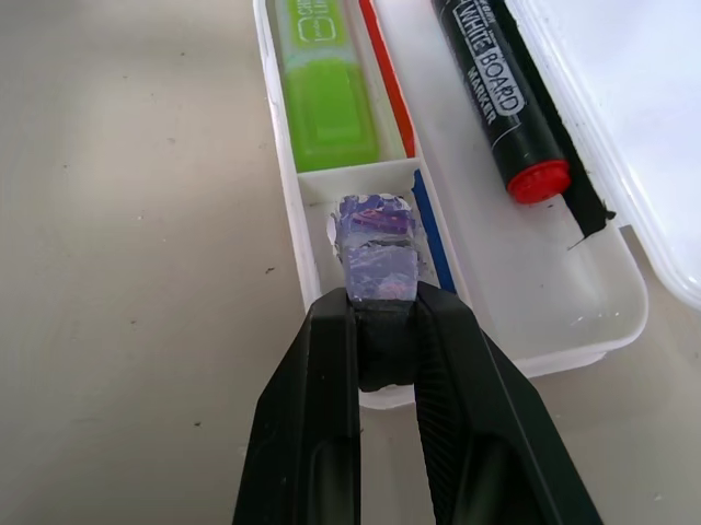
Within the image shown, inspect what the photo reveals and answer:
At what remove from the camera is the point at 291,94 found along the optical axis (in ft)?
0.46

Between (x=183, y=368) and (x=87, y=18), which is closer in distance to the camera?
(x=183, y=368)

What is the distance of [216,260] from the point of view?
0.13 meters

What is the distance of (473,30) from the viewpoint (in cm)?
15.1

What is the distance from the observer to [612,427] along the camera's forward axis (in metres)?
0.12

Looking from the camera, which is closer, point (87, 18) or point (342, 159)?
point (342, 159)

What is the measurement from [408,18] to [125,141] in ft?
0.38

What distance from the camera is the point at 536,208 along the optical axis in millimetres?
138

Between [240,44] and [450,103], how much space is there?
8.1cm

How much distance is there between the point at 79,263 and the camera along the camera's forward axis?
0.13 meters

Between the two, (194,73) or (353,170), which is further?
(194,73)

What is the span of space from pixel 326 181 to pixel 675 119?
0.10m

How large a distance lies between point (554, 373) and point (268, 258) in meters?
0.09

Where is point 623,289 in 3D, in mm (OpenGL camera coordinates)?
(81, -8, -124)

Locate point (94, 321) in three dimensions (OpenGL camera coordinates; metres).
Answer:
(-0.070, -0.017, -0.121)

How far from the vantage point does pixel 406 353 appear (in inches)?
3.30

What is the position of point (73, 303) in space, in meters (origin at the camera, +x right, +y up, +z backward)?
(-0.077, -0.012, -0.122)

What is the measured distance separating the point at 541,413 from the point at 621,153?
10.2 cm

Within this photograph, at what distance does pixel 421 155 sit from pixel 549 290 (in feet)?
0.18

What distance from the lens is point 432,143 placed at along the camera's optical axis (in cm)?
14.6

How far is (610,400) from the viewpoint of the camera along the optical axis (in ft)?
0.39
